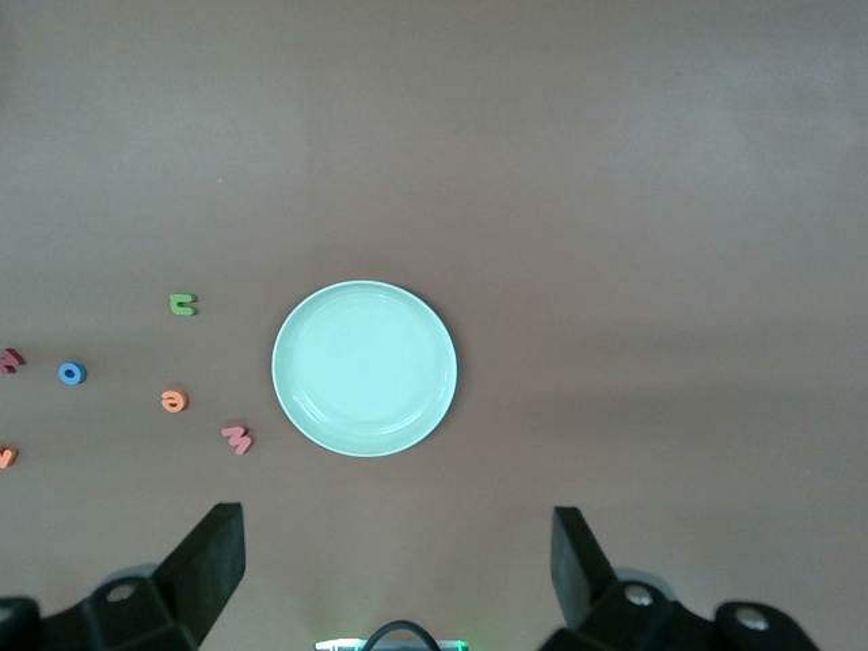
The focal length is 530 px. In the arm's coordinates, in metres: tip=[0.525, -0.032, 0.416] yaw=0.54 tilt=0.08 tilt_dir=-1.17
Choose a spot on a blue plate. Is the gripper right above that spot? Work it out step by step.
Blue plate: at (362, 360)
Where the gripper would land: (427, 311)
Gap right in the picture ≈ -0.073 m
Gap up in the picture ≈ -0.057 m
Picture right, in the arm's axes = (cos(yaw), sin(yaw)) = (cos(0.54), sin(0.54)) = (0.858, 0.514)
Picture up, in the arm's axes = (-sin(yaw), cos(yaw)) = (-0.514, 0.858)
Move = gap right * picture right + gap up * picture up = -0.073 * (0.858, 0.514) + (-0.057) * (-0.514, 0.858) = (-0.033, -0.086) m
Target = tip + move = (0.525, -0.032) + (-0.033, -0.086) = (0.492, -0.118) m
Length of the move = sqrt((-0.033)^2 + (-0.086)^2) = 0.092 m
Lined up (within 0.02 m)? 0.092 >= 0.02, so no
